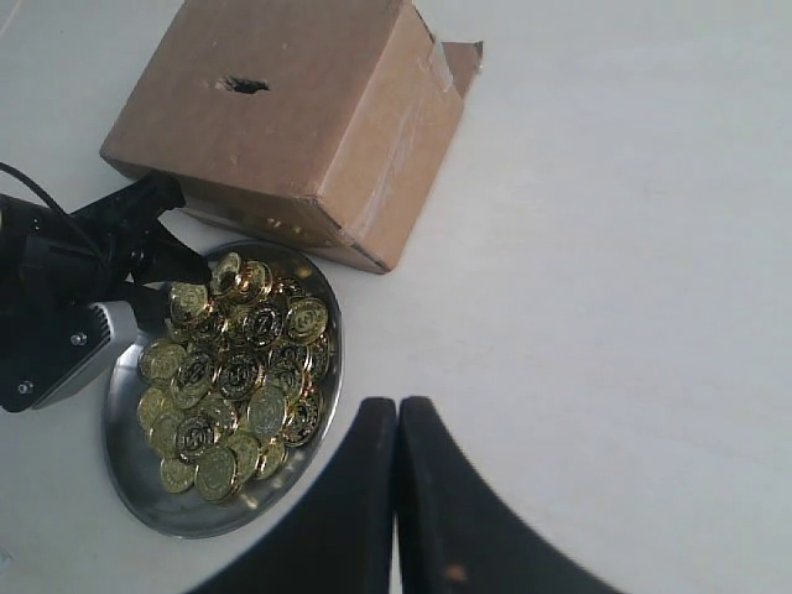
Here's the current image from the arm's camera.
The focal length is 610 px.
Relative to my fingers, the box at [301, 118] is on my left.
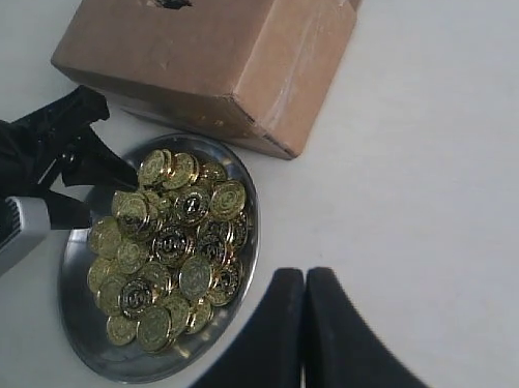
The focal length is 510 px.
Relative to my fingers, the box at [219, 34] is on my left.
